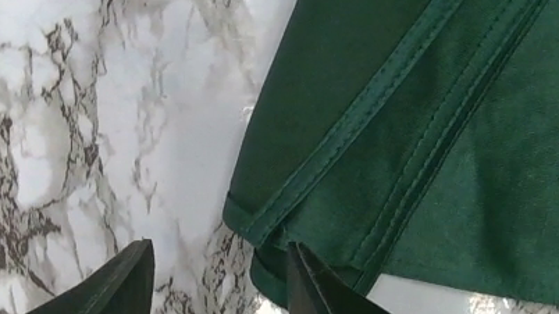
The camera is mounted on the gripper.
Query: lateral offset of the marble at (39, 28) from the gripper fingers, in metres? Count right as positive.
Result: -0.065
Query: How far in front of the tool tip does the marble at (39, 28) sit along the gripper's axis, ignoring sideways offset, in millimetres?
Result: 84
